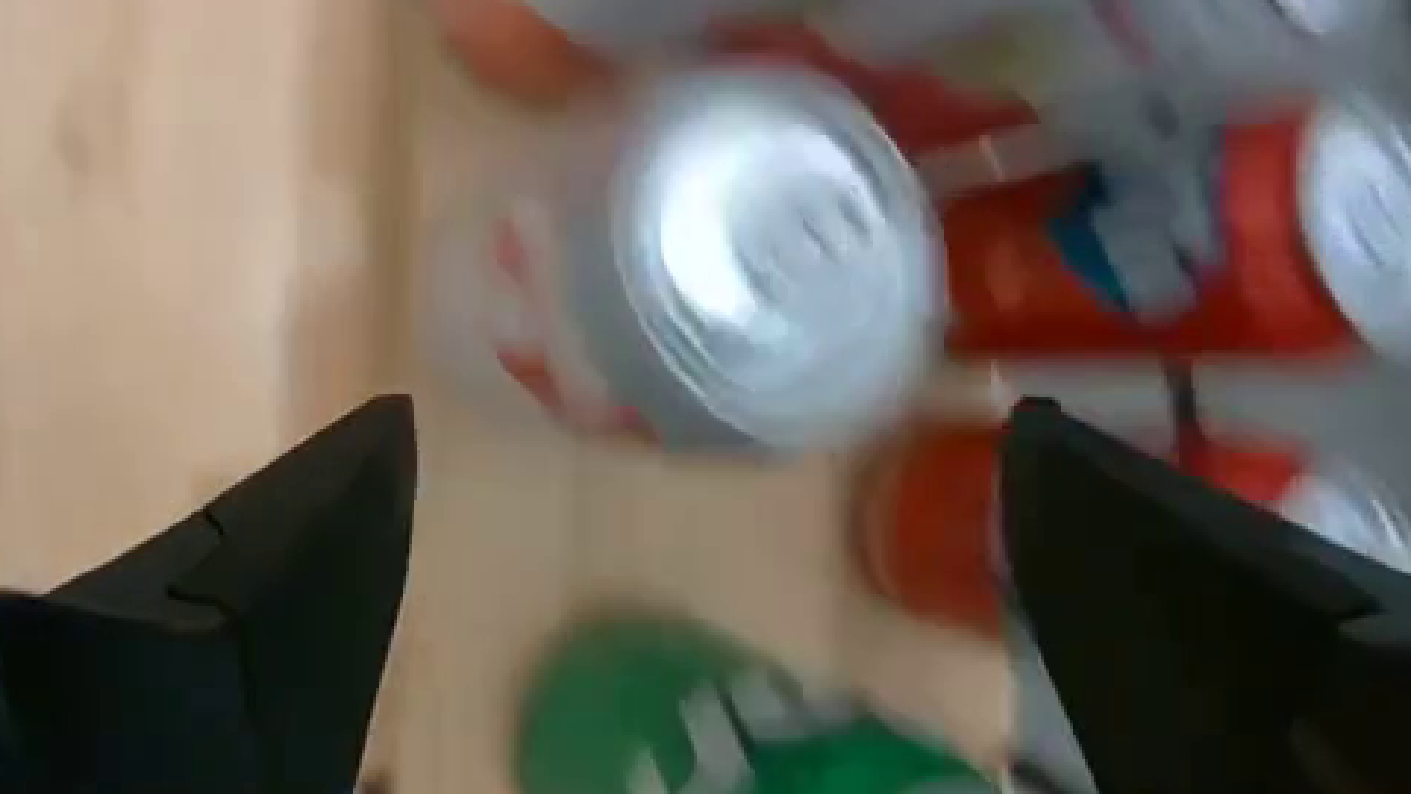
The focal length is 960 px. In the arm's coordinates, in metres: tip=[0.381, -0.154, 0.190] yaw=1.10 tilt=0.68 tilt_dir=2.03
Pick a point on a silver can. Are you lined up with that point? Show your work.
Silver can: pixel (689, 286)
Spot straight below the gripper: (370, 443)
Error right in the image ≈ 0.010 m
Error up in the image ≈ 0.022 m
Image right, in the arm's axes = (cos(yaw), sin(yaw)) = (cos(1.10), sin(1.10)) = (0.454, 0.891)
Image up, in the arm's axes = (-sin(yaw), cos(yaw)) = (-0.891, 0.454)
Move = error right × image right + error up × image up = 0.010 × (0.454, 0.891) + 0.022 × (-0.891, 0.454) = (-0.015, 0.019) m
Goal = tip + move = (0.381, -0.154) + (-0.015, 0.019) = (0.366, -0.135) m
Length of the move = √((-0.015)² + 0.019²) = 0.024 m
Lined up (within 0.02 m)? 0.024 ≥ 0.02, so no
